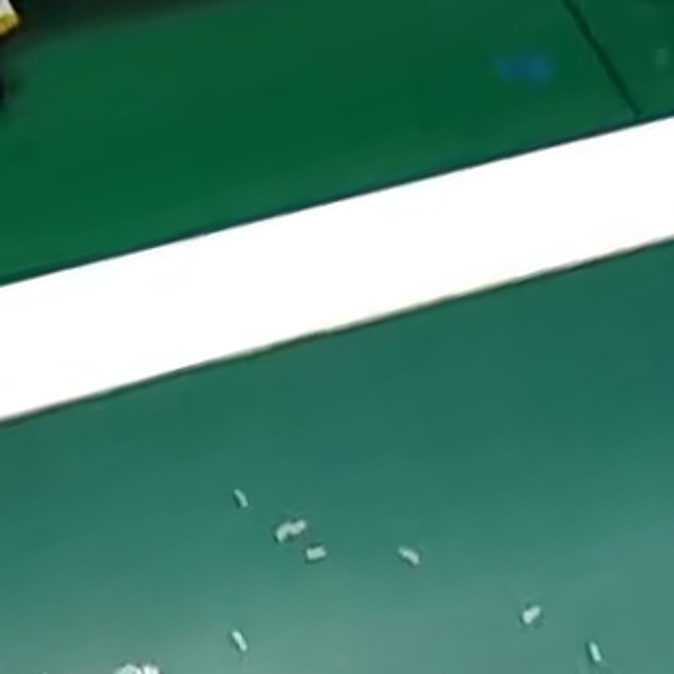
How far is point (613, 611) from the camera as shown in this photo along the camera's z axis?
0.352 metres

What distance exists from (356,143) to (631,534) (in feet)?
0.528

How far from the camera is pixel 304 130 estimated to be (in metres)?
0.461

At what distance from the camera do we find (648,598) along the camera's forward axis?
1.163ft

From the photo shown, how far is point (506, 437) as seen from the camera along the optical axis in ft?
1.240

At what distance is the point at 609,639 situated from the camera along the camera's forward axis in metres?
0.348

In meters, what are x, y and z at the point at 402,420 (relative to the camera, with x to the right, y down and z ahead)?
(0.017, 0.022, 0.384)

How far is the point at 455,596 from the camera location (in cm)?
35.4

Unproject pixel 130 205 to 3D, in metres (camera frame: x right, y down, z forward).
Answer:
(-0.066, -0.042, 0.464)

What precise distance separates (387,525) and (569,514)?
4.5 cm

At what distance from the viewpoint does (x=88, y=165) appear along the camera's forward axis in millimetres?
460

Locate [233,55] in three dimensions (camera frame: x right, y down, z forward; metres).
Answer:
(-0.033, -0.089, 0.460)

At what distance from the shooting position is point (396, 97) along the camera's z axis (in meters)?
0.457

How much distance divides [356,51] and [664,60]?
3.93 inches

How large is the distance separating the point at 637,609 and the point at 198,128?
0.674ft

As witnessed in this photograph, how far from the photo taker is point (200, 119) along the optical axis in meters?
0.461
